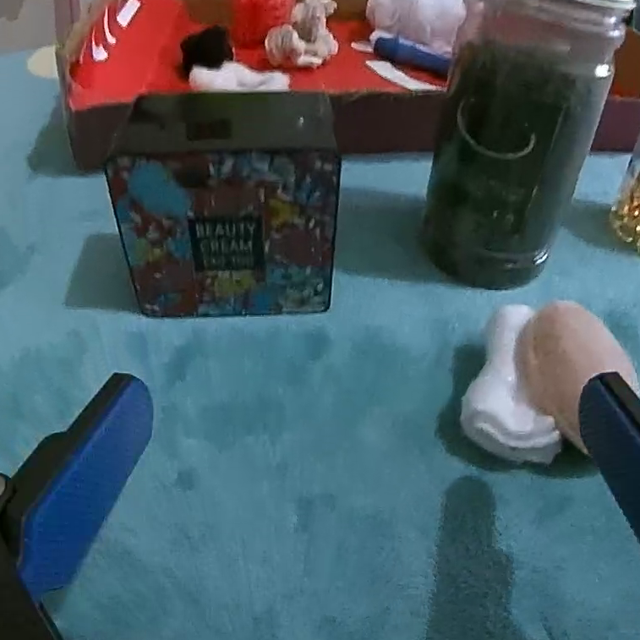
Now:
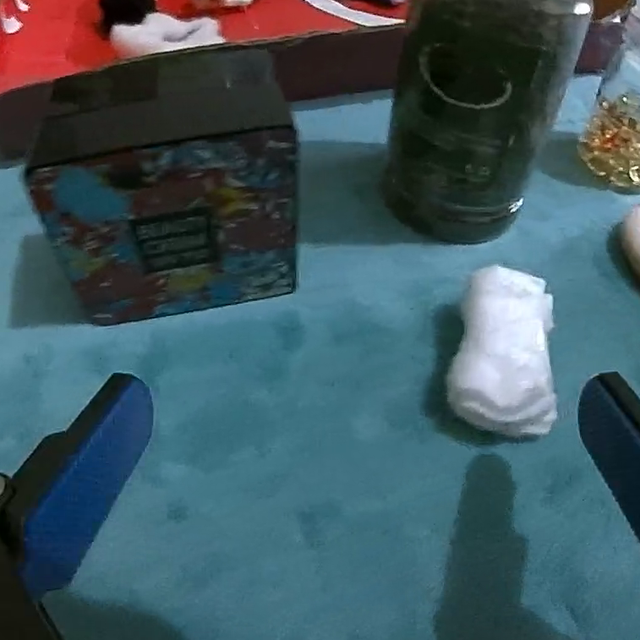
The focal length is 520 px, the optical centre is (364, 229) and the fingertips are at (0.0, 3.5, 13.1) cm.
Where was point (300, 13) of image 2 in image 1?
[364, 77]
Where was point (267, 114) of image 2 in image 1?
[318, 139]
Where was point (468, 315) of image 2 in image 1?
[489, 344]
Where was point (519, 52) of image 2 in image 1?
[542, 108]
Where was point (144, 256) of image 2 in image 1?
[197, 254]
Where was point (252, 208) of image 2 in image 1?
[297, 222]
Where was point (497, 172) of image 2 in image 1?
[521, 221]
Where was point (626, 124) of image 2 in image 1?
out of view
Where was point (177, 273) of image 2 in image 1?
[223, 275]
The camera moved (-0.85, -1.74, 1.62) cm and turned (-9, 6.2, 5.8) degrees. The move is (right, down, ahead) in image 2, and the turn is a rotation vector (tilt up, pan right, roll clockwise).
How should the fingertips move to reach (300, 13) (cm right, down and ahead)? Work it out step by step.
In image 1: (364, 77)
Lens distortion: too large to triangulate
Estimated depth ≈ 30.7 cm
Right of the camera ≈ -4.0 cm
Down from the camera ≈ -13.7 cm
Offset = (right, down, depth) - fingertips = (-4.0, -13.7, 30.7) - (0.0, 3.5, 13.1) = (-4.0, -17.2, 17.6) cm
Between the fingers? no
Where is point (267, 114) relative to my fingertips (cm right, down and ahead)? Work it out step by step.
In image 1: (318, 139)
Lens distortion: small
With the camera's turn undone = (318, 139) rotated by (9, -6.2, -5.8) degrees = (244, 58)
Disparity in y = 58 - 114 = -56 px
Pixels from centre = 58 - 229 = -171 px
Depth = (focal length * move down - pixels from centre * move ahead) / disparity = (520 * (-1.74) - (-171) * 1.62) / (-56) = (-904.8 - (-277.02)) / (-56) = -627.78 / (-56) = 11.2 cm
Right of the camera = (x - centre x) * depth / focal length = (267 - 364) * 11.2 / 520 = -2.1 cm
Down from the camera = (y - centre y) * depth / focal length = (114 - 229) * 11.2 / 520 = -2.5 cm
Offset = (right, down, depth) - fingertips = (-2.1, -2.5, 11.2) - (0.0, 3.5, 13.1) = (-2.1, -6.0, -1.9) cm
Between the fingers? no
